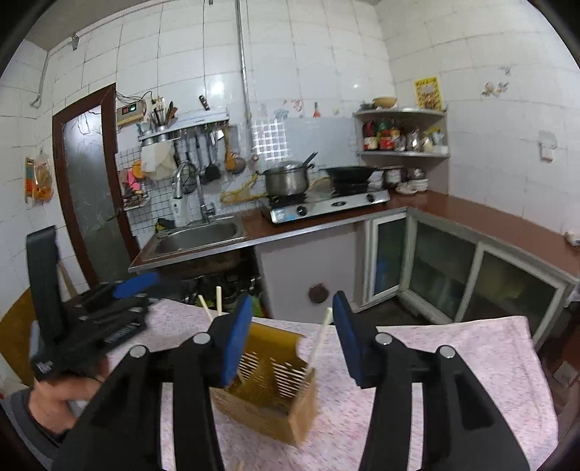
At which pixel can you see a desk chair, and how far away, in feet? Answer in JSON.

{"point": null, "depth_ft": null}

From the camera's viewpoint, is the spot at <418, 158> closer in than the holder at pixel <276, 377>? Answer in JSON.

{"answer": false}

